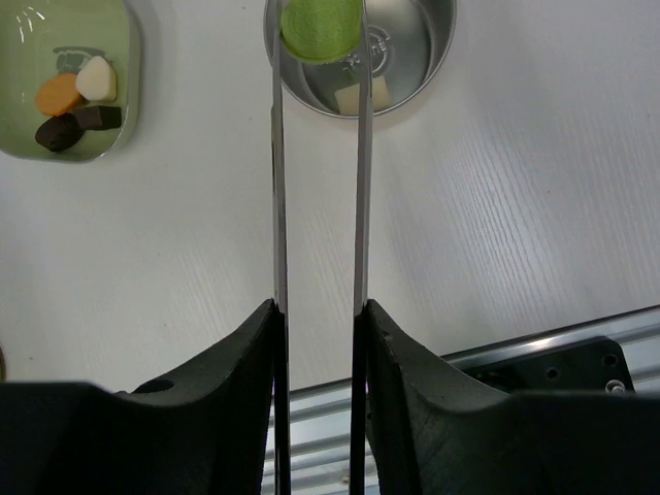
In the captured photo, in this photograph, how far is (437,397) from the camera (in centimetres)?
6.7

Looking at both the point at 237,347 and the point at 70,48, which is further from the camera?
the point at 70,48

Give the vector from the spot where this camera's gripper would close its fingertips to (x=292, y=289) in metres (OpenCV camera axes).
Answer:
(-0.027, 0.011, 0.183)

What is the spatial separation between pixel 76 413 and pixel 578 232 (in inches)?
12.69

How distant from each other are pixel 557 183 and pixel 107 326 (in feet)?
1.292

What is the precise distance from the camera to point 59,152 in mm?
337

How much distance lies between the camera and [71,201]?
0.359 metres

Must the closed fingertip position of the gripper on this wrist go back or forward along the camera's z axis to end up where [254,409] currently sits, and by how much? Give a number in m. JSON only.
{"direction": "back", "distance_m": 0.060}

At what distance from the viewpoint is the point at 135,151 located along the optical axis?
0.342m

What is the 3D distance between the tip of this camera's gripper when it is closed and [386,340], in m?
0.050

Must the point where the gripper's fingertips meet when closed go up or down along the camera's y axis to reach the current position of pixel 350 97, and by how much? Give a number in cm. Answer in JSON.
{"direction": "up", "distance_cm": 13.2}

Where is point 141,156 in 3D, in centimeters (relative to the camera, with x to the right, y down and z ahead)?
(-16.0, -8.1, 34.1)

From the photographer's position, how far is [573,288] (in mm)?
291

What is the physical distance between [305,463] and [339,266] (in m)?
0.177

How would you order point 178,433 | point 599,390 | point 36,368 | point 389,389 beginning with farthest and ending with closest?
point 36,368, point 599,390, point 389,389, point 178,433

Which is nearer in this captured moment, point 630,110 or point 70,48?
point 630,110

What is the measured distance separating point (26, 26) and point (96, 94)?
0.294ft

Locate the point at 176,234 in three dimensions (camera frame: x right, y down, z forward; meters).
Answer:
(-0.131, -0.014, 0.345)

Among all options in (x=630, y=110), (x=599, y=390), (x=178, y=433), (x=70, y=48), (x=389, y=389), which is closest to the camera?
(x=178, y=433)

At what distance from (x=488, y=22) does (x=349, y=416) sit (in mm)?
318

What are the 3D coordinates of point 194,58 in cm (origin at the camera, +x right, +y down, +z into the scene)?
(-10.9, -15.5, 32.2)

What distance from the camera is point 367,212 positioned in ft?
1.023

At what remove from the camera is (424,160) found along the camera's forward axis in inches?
11.80

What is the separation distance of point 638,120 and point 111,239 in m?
0.420

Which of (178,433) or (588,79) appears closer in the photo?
(178,433)

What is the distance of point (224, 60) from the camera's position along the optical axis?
0.318m

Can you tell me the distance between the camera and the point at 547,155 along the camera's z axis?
28.3cm
